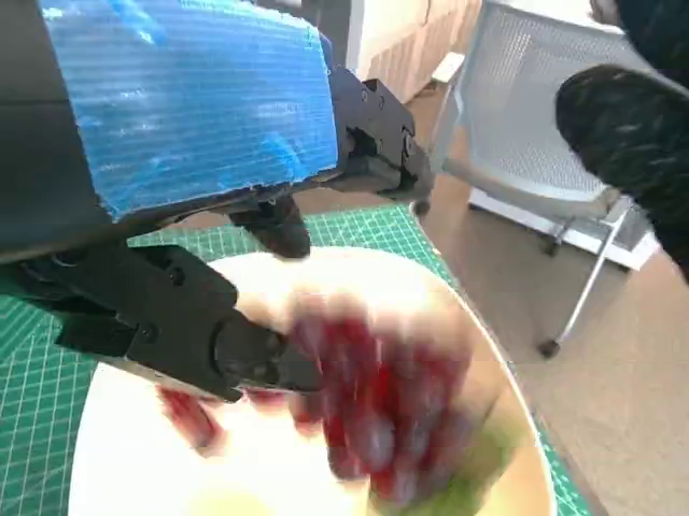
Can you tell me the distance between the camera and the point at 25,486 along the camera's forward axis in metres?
0.231

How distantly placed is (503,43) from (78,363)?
3.046 feet

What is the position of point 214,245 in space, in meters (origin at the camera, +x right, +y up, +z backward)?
(-0.119, 0.014, -0.390)

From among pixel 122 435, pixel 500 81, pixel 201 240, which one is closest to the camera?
pixel 122 435

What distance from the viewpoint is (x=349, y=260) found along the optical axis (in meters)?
0.328

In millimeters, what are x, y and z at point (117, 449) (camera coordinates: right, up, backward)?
(-117, -99, -218)

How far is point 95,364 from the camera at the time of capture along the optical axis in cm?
28.8

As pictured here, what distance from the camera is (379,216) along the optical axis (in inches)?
17.54

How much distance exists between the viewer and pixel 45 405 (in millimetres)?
265

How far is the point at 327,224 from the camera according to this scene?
16.90 inches

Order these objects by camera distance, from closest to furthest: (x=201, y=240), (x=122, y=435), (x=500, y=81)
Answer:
(x=122, y=435)
(x=201, y=240)
(x=500, y=81)

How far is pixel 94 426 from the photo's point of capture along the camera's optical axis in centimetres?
21.0

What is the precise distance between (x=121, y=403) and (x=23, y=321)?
0.142 meters

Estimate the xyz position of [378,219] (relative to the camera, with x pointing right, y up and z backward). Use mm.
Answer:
(37, 43, -441)

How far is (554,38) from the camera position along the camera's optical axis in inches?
32.06

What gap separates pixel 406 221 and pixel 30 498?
1.186ft

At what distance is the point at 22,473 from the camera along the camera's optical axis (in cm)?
23.5

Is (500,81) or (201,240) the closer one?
(201,240)

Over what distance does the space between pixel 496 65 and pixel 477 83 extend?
0.057m

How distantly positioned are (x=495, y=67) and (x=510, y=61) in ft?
0.103

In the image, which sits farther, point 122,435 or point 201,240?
point 201,240

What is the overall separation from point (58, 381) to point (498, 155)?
3.359 ft

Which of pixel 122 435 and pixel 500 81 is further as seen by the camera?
pixel 500 81
